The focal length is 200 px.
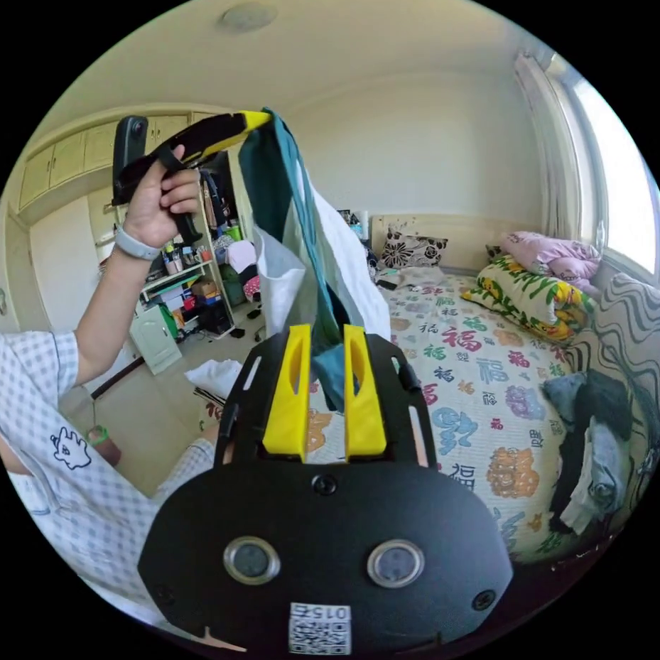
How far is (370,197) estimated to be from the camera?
1.981 metres

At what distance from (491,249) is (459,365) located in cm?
145.8

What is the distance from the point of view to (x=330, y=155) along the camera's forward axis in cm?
191.6

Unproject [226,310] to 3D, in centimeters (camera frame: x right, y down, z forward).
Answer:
(-123.8, -24.2, 221.4)

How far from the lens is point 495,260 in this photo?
1249 millimetres

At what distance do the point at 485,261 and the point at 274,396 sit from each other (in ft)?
7.472

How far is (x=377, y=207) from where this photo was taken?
6.541 ft

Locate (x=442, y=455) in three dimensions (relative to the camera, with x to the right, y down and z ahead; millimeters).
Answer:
(319, 351, 445)

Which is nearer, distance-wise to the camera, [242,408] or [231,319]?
[242,408]

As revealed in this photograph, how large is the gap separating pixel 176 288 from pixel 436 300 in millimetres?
2628

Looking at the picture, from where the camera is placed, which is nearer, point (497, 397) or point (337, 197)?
point (497, 397)

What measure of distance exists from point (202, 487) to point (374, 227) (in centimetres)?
240.7

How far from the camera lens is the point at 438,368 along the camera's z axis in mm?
738

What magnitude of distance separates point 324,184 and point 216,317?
211.4 centimetres

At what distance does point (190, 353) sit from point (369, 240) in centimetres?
248.4

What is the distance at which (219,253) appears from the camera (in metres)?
2.075

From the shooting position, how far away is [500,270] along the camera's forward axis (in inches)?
41.42

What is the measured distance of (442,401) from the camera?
1.965ft

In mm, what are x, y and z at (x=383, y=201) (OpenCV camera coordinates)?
(596, -1435, 1928)

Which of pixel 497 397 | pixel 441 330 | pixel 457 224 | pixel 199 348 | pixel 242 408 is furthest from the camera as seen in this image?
pixel 199 348

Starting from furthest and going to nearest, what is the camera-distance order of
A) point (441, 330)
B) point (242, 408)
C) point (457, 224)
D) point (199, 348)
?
point (199, 348) > point (457, 224) > point (441, 330) > point (242, 408)

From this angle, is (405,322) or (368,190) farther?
(368,190)

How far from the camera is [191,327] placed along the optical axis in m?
2.387
